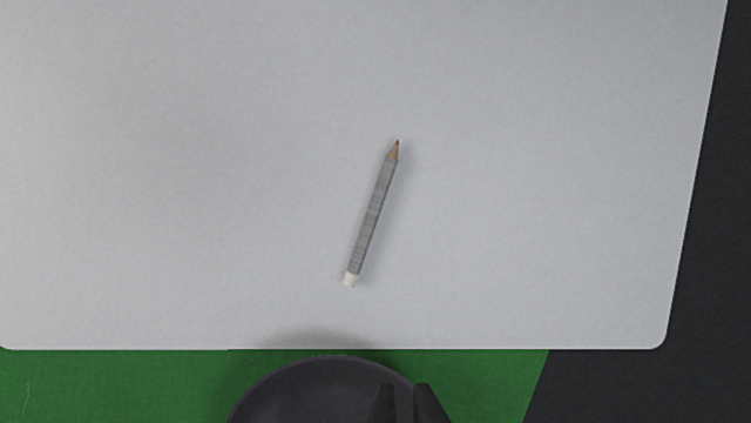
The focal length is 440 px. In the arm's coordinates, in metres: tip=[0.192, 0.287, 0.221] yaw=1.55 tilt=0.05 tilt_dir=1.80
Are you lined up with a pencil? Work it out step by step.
Pencil: at (371, 216)
Spot straight below the gripper: (377, 251)
Gap right in the image: about -0.006 m
Gap up in the image: about 0.031 m
Image right, in the arm's axes = (cos(yaw), sin(yaw)) = (cos(1.55), sin(1.55)) = (0.021, 1.000)
Image up, in the arm's axes = (-sin(yaw), cos(yaw)) = (-1.000, 0.021)
Move = gap right * image right + gap up * image up = -0.006 * (0.021, 1.000) + 0.031 * (-1.000, 0.021) = (-0.031, -0.005) m
Target = tip + move = (0.192, 0.287) + (-0.031, -0.005) = (0.161, 0.282) m
Distance to move = sqrt((-0.031)^2 + (-0.005)^2) = 0.031 m
Lined up (within 0.02 m)? 0.031 >= 0.02, so no
